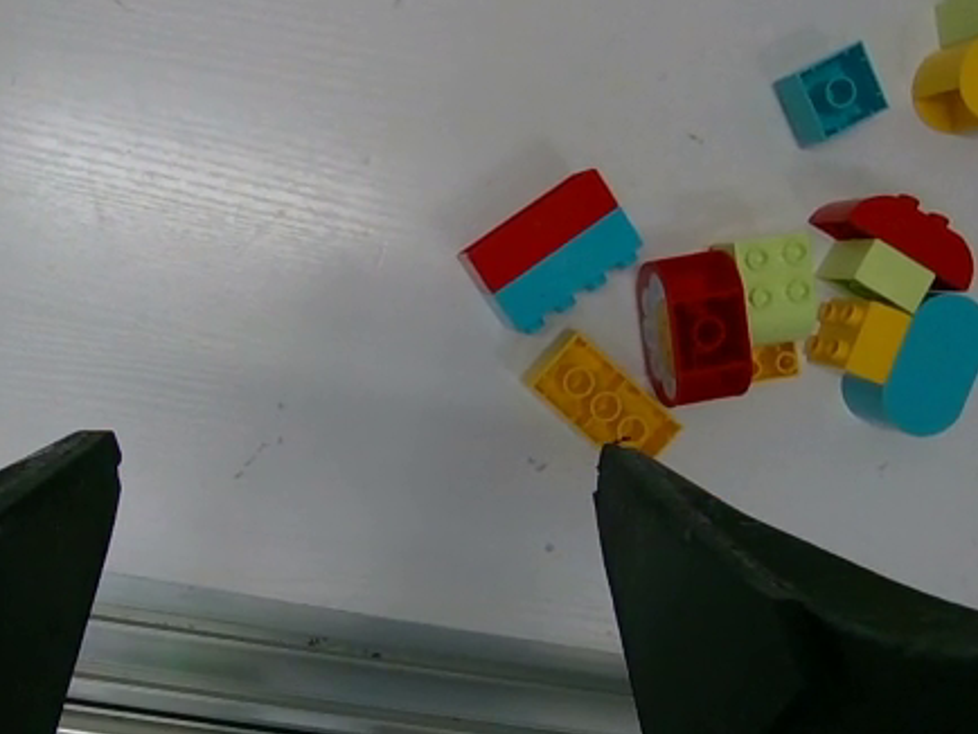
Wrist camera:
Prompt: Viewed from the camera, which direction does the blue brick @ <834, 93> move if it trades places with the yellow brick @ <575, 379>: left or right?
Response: left

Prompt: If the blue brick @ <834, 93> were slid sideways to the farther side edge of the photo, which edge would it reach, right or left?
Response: left

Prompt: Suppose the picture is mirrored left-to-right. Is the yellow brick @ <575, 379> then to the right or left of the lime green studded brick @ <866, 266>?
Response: right

